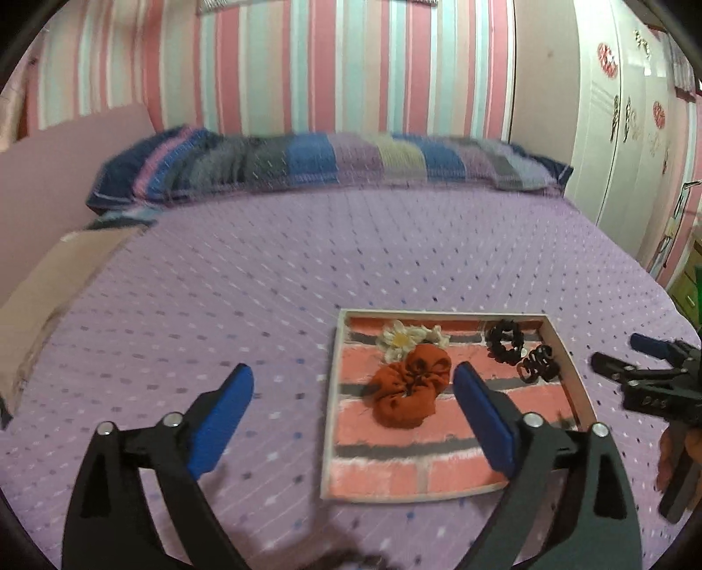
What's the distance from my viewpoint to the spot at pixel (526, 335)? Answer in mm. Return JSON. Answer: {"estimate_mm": 362}
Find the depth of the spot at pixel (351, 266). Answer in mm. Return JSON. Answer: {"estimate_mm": 501}
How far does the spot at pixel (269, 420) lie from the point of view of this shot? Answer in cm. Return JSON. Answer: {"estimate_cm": 26.7}
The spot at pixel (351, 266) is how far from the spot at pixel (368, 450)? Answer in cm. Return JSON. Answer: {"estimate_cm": 33.2}
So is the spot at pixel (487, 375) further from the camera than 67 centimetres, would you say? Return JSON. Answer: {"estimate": false}
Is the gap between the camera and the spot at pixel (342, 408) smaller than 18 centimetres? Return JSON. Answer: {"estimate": false}
